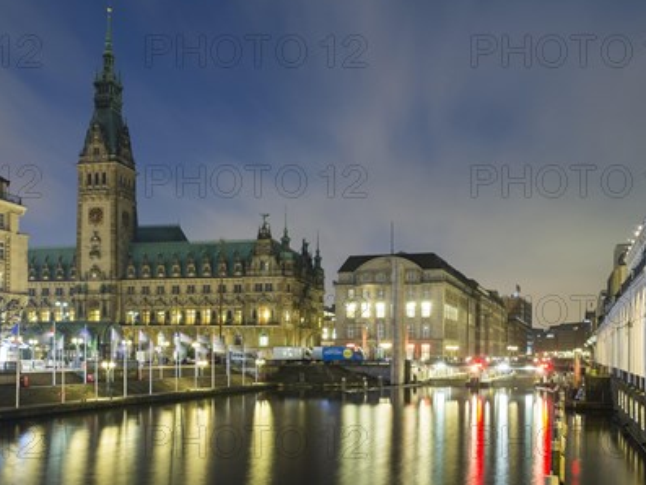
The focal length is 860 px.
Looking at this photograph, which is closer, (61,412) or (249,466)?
(249,466)

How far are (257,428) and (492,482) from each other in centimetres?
3019

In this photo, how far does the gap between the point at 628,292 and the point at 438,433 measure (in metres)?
20.5

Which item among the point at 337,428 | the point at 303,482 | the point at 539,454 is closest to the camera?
the point at 303,482

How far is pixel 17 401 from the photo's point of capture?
70.6 m

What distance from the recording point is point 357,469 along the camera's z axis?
4659 centimetres

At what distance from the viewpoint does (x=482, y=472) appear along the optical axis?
150 ft

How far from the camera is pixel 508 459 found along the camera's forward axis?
51.3 metres

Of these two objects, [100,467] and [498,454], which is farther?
[498,454]

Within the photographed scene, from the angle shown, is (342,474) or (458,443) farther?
(458,443)

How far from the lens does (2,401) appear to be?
73264 millimetres

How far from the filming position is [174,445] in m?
55.1

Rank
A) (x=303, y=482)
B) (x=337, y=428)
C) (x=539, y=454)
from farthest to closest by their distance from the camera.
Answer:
(x=337, y=428), (x=539, y=454), (x=303, y=482)

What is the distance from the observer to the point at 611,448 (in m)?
55.2

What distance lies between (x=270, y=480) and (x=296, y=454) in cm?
1029

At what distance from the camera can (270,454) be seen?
51.6 meters

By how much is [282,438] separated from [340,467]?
15.2 metres

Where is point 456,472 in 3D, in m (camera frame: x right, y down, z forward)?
(7.04, 12.16, 45.86)

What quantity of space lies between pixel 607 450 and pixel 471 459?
9480 mm

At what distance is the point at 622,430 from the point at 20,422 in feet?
151

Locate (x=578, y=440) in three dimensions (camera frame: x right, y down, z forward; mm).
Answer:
(17489, 13535, 59587)

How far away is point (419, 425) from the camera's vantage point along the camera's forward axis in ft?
242

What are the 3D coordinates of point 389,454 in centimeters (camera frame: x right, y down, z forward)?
(410, 1310, 5344)
